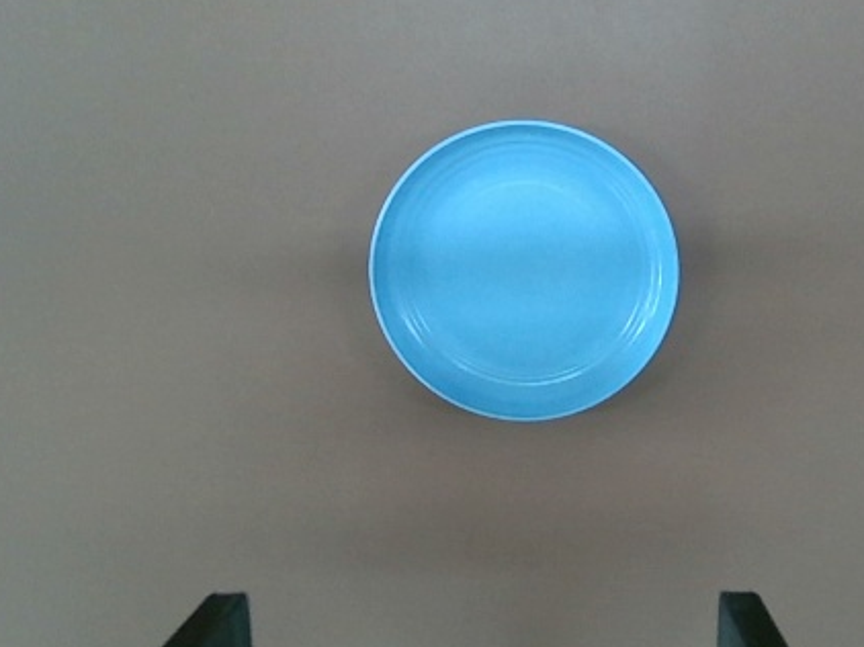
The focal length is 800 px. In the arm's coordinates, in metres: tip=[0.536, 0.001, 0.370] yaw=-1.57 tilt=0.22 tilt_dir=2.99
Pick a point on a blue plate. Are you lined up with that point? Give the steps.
Blue plate: at (523, 244)
Where the gripper would land: (538, 235)
Offset right in the image: about -0.011 m
Offset up in the image: about -0.006 m
Image right, in the arm's axes = (cos(yaw), sin(yaw)) = (cos(-1.57), sin(-1.57)) = (0.001, -1.000)
Image up, in the arm's axes = (-sin(yaw), cos(yaw)) = (1.000, 0.001)
Move = offset right * image right + offset up * image up = -0.011 * (0.001, -1.000) + (-0.006) * (1.000, 0.001) = (-0.006, 0.011) m
New position = tip + move = (0.536, 0.001) + (-0.006, 0.011) = (0.530, 0.012) m
Length of the move = sqrt((-0.006)^2 + 0.011^2) = 0.013 m
Lined up (within 0.02 m)? 0.013 < 0.02, so yes
